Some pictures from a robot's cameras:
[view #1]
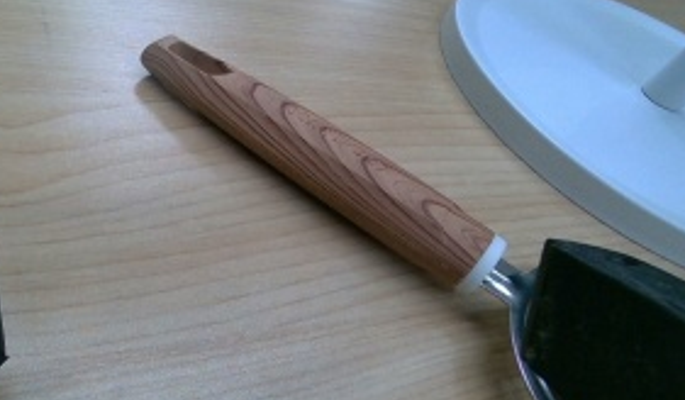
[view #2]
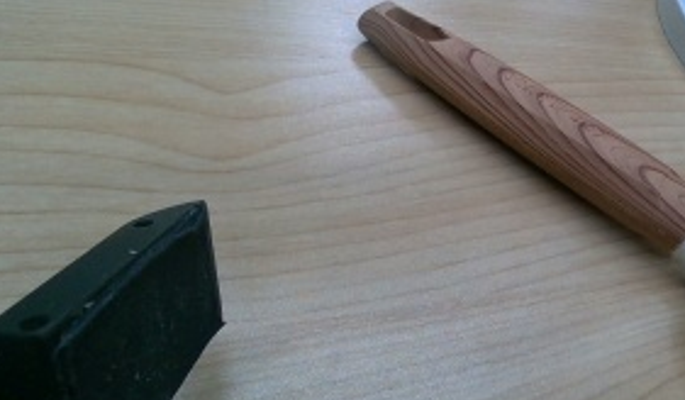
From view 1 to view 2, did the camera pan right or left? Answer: Left
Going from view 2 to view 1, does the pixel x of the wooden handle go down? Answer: Yes
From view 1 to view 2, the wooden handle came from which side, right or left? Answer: Left
